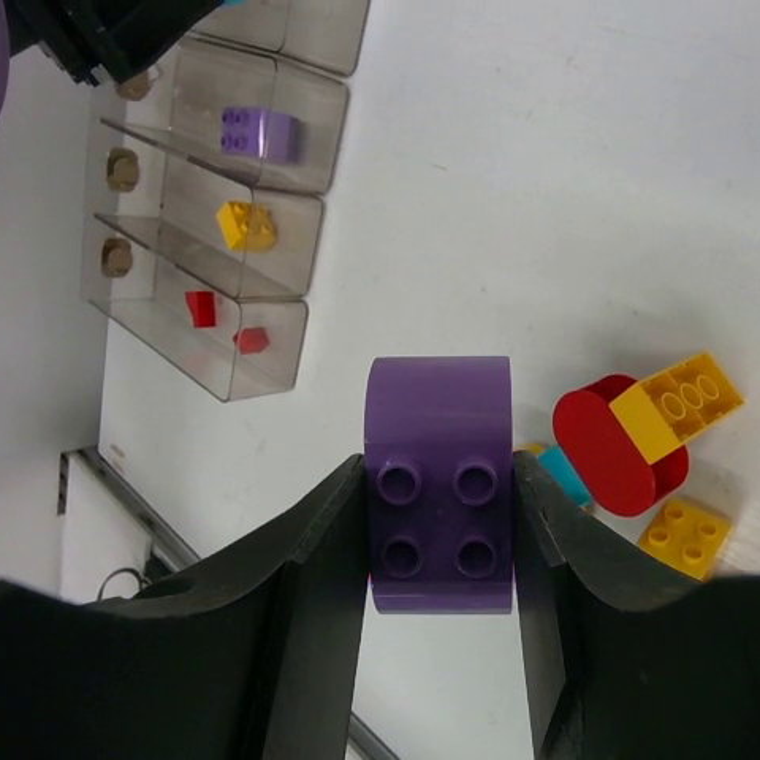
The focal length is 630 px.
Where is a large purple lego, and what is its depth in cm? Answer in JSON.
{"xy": [439, 412], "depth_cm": 13.5}
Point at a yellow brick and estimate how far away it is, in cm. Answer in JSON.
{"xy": [686, 537], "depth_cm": 28.5}
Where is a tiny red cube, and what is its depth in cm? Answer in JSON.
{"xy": [252, 339], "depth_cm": 44.6}
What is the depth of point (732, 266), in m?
0.293
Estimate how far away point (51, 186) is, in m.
0.657
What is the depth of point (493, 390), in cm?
13.8
